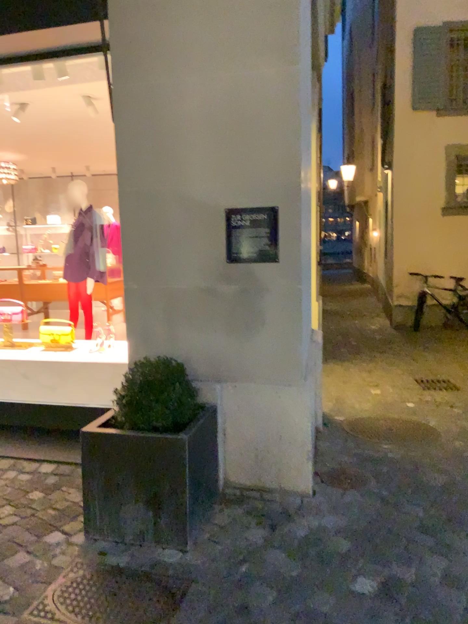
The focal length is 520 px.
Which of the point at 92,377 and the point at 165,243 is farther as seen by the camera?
the point at 92,377

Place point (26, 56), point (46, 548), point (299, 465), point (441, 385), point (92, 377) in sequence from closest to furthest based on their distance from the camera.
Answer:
1. point (46, 548)
2. point (299, 465)
3. point (26, 56)
4. point (92, 377)
5. point (441, 385)

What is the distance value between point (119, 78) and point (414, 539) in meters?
2.66

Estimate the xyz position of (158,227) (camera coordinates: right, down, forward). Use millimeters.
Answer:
(-398, -419, 2762)

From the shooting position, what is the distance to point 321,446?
3.40m

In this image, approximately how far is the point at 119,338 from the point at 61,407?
2.26 feet

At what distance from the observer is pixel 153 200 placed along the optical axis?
108 inches

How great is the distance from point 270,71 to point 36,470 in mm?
2530

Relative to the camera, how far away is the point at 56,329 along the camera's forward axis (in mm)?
4180

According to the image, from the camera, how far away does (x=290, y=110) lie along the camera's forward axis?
251 cm

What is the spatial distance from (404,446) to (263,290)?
160cm

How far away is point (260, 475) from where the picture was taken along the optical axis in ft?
9.17

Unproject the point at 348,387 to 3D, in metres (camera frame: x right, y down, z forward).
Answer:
(1.10, 0.79, 4.93)

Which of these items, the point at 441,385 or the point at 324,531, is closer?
the point at 324,531

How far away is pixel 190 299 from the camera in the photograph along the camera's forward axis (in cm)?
278

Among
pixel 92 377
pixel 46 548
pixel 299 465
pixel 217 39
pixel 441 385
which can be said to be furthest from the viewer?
pixel 441 385

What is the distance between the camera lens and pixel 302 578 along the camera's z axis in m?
2.04

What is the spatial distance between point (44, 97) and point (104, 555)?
3.69 metres

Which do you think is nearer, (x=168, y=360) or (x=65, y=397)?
(x=168, y=360)

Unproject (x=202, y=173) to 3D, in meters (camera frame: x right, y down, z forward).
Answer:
(-0.16, -0.68, 2.66)

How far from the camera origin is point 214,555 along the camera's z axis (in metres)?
2.17

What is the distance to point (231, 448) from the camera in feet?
9.20

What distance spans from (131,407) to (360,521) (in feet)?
3.95
